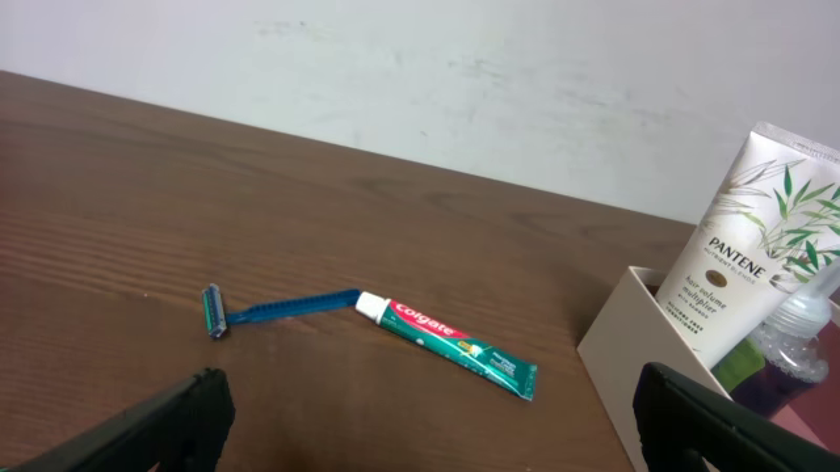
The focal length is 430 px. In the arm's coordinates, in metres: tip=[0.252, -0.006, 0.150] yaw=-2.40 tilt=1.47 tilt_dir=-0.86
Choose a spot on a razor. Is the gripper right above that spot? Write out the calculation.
Razor: at (284, 308)
Going straight down, the gripper lands: below the image
Error right in the image ≈ -0.068 m
Error up in the image ≈ 0.182 m
Image right, in the arm's axes = (cos(yaw), sin(yaw)) = (cos(-2.40), sin(-2.40)) = (-0.737, -0.675)
Image up, in the arm's axes = (-sin(yaw), cos(yaw)) = (0.675, -0.737)
Move = error right × image right + error up × image up = -0.068 × (-0.737, -0.675) + 0.182 × (0.675, -0.737) = (0.173, -0.088) m
Target = tip + move = (0.252, -0.006) + (0.173, -0.088) = (0.425, -0.094) m
Length of the move = √(0.173² + (-0.088)²) = 0.194 m
Lined up (within 0.02 m)? 0.194 ≥ 0.02, so no
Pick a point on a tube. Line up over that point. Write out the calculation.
Tube: at (765, 237)
Going straight down, the gripper lands: below the image
Error right in the image ≈ 0.194 m
Error up in the image ≈ 0.135 m
Image right, in the arm's axes = (cos(yaw), sin(yaw)) = (cos(-2.40), sin(-2.40)) = (-0.737, -0.675)
Image up, in the arm's axes = (-sin(yaw), cos(yaw)) = (0.675, -0.737)
Move = error right × image right + error up × image up = 0.194 × (-0.737, -0.675) + 0.135 × (0.675, -0.737) = (-0.052, -0.230) m
Target = tip + move = (0.252, -0.006) + (-0.052, -0.230) = (0.200, -0.236) m
Length of the move = √((-0.052)² + (-0.230)²) = 0.236 m
Lined up already (within 0.02 m)? 0.236 ≥ 0.02, so no
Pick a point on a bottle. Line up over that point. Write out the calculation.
Bottle: at (775, 366)
Going straight down, the gripper lands: below the image
Error right in the image ≈ 0.236 m
Error up in the image ≈ 0.112 m
Image right, in the arm's axes = (cos(yaw), sin(yaw)) = (cos(-2.40), sin(-2.40)) = (-0.737, -0.675)
Image up, in the arm's axes = (-sin(yaw), cos(yaw)) = (0.675, -0.737)
Move = error right × image right + error up × image up = 0.236 × (-0.737, -0.675) + 0.112 × (0.675, -0.737) = (-0.098, -0.242) m
Target = tip + move = (0.252, -0.006) + (-0.098, -0.242) = (0.154, -0.248) m
Length of the move = √((-0.098)² + (-0.242)²) = 0.261 m
Lined up already (within 0.02 m)? 0.261 ≥ 0.02, so no
